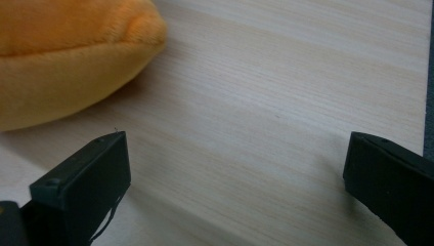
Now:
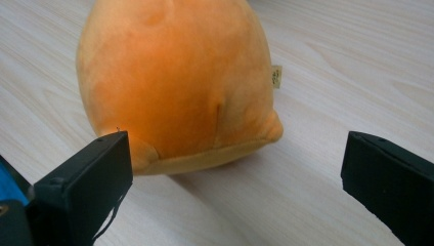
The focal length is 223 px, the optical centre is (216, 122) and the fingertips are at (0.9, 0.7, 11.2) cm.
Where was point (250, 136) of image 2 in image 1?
[89, 32]
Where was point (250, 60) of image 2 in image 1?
out of view
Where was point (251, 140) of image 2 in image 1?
[97, 43]
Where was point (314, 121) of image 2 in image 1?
[240, 38]
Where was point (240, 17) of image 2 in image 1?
out of view
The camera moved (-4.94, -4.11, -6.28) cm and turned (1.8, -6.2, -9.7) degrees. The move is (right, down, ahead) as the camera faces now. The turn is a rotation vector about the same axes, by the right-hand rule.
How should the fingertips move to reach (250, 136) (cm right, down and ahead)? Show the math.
In image 1: (89, 32)
Lens distortion: small
Corrected for the turn = (89, 32) rotated by (-1.8, 6.2, 9.7) degrees = (135, 27)
Disparity in x = 135 - 250 = -115 px
Pixels from centre = 135 - 216 = -81 px
Depth = (focal length * move right - pixels from centre * move ahead) / disparity = (223 * (-4.94) - (-81) * (-6.28)) / (-115) = (-1101.62 - 508.68) / (-115) = -1610.3 / (-115) = 14.0 cm
Right of the camera = (x - centre x) * depth / focal length = (250 - 216) * 14.0 / 223 = 2.1 cm
Down from the camera = (y - centre y) * depth / focal length = (136 - 122) * 14.0 / 223 = 0.9 cm
From the fingertips = (right, down, depth) - fingertips = (2.1, 0.9, 14.0) - (0.9, 0.7, 11.2) = (1.2, 0.2, 2.8) cm
If I closed now, would that point be between the fingertips? no
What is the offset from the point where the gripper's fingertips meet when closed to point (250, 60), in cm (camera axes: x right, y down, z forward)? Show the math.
In image 1: out of view, so can't triangulate
Depth ~ 12.6 cm
Right of the camera = (x - centre x) * depth / focal length = (250 - 216) * 12.6 / 223 = 1.9 cm
Down from the camera = (y - centre y) * depth / focal length = (60 - 122) * 12.6 / 223 = -3.5 cm
From the fingertips = (right, down, depth) - fingertips = (1.9, -3.5, 12.6) - (0.9, 0.7, 11.2) = (1.0, -4.2, 1.4) cm
If I closed now, would that point be between the fingertips? no
